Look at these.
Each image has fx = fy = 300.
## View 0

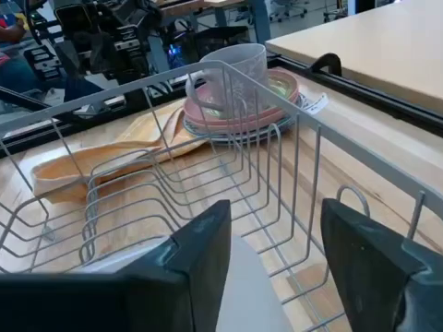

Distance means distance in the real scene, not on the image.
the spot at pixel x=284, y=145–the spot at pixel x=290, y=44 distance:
25.5in
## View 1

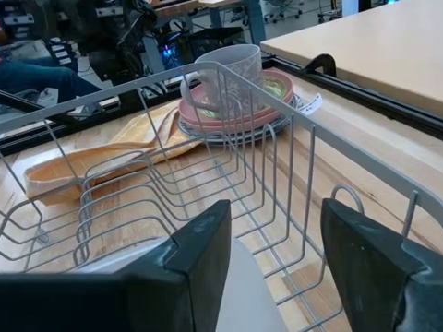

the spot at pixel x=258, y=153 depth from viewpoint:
17.6in
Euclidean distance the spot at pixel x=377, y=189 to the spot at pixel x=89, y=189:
14.7in
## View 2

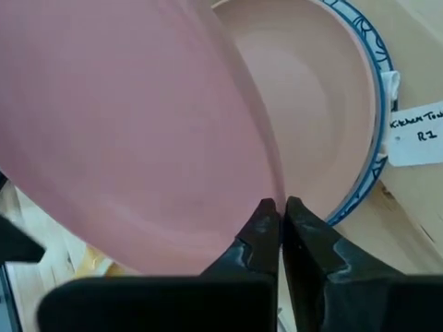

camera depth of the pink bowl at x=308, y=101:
9.0in
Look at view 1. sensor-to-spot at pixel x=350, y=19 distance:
41.5in
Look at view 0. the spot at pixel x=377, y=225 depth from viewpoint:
3.0in
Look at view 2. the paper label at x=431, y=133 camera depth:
6.7in
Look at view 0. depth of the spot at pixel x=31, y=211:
19.0in
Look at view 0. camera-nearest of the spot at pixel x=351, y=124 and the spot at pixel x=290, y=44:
the spot at pixel x=351, y=124
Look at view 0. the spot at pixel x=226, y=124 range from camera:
17.5in
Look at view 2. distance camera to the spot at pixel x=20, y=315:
20.6in
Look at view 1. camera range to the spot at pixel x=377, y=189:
12.5in
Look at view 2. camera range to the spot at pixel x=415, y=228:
7.7in
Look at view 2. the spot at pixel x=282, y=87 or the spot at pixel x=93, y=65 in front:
the spot at pixel x=93, y=65
